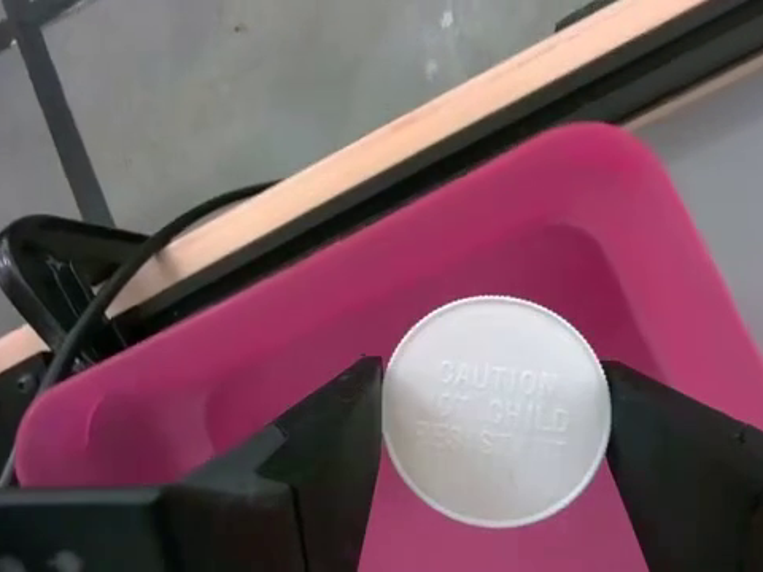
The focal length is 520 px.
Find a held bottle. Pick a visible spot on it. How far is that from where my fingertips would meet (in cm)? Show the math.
Where the fingertips would meet: pixel (494, 381), depth ≈ 11.0 cm
Held bottle: pixel (499, 412), depth ≈ 9.6 cm
Forward = object depth - fingertip depth = 9.6 - 11.0 = -1.4 cm
Right of the fingertips ≈ 0.0 cm
Down from the fingertips ≈ 0.4 cm
Straight-line distance = sqrt(forward^2 + right^2 + down^2) = sqrt((-1.4)^2 + 0.0^2 + 0.4^2) = 1.5 cm
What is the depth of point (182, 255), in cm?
20.8
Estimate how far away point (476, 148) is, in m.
0.19
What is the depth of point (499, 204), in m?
0.15
